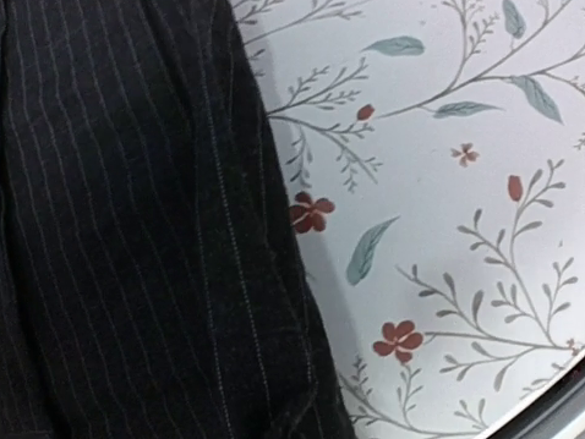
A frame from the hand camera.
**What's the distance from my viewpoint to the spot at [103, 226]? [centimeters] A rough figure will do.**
18 centimeters.

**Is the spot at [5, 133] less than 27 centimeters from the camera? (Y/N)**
Y.

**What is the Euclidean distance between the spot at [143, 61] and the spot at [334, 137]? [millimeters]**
99 millimeters.

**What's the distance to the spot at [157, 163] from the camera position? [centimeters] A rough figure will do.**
18 centimeters.

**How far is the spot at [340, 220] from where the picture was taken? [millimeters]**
166 millimeters.

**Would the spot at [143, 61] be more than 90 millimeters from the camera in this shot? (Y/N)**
Y.

